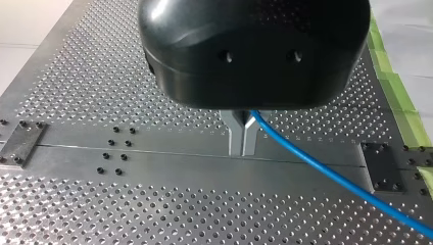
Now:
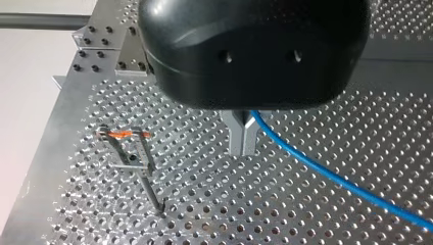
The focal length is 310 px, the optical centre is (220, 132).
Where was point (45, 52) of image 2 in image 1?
out of view
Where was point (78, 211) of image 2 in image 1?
out of view
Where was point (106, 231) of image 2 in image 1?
out of view
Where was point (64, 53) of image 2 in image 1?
out of view
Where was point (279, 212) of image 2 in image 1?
out of view
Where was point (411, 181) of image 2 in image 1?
out of view
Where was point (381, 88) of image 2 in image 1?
[236, 187]
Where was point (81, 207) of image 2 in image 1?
out of view
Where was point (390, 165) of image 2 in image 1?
out of view
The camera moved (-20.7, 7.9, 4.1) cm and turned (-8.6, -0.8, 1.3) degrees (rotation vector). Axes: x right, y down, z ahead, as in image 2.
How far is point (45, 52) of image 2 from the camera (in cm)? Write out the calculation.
Same point in image 1: out of view, so can't triangulate
Depth by eye ≈ 54.9 cm
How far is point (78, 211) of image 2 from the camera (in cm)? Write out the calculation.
Same point in image 1: out of view, so can't triangulate
Depth by eye ≈ 36.8 cm
